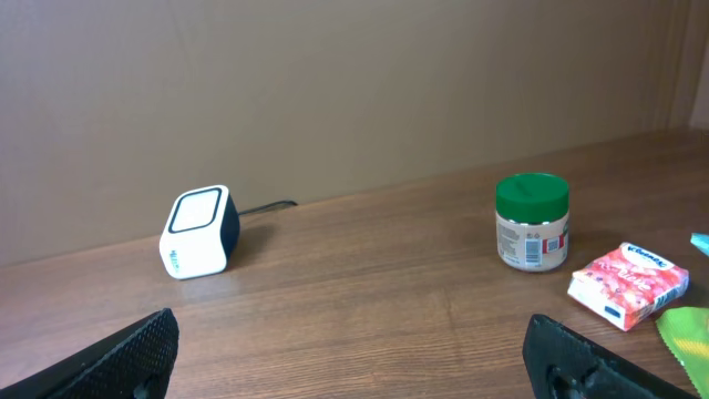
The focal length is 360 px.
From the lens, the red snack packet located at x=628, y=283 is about 29 centimetres away.
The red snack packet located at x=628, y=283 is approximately 8 centimetres in width.
